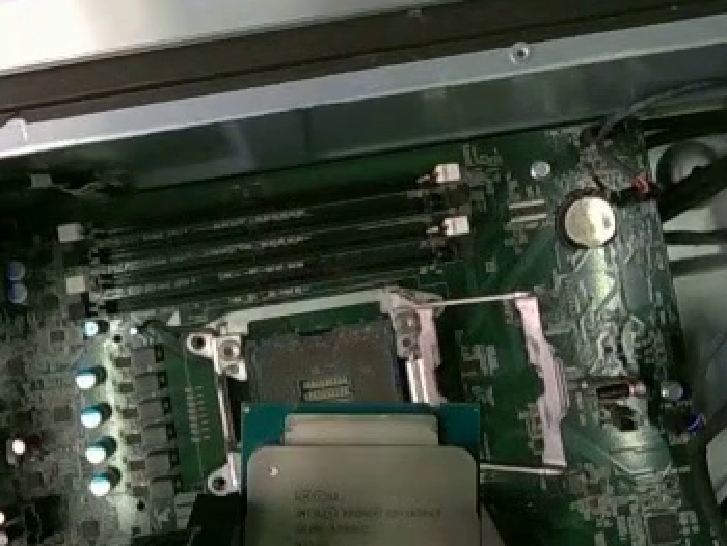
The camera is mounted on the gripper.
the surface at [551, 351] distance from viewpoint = 0.28 m.
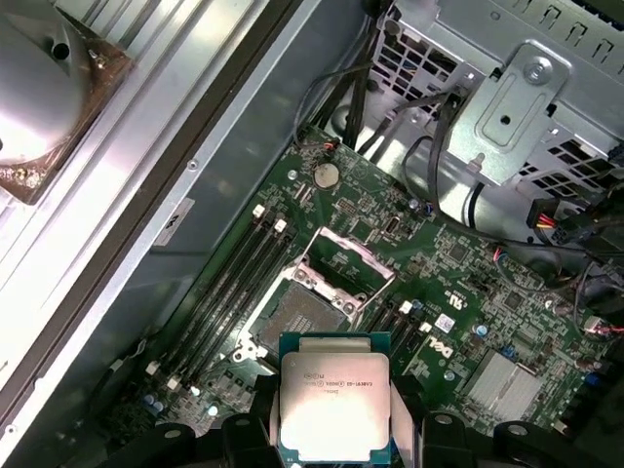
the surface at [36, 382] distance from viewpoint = 0.16 m.
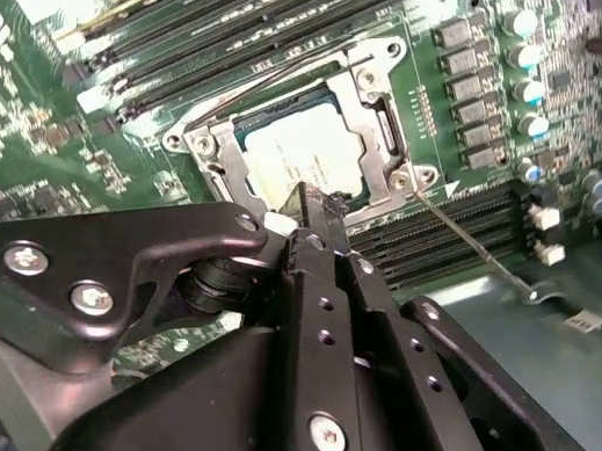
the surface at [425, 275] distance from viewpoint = 0.23 m.
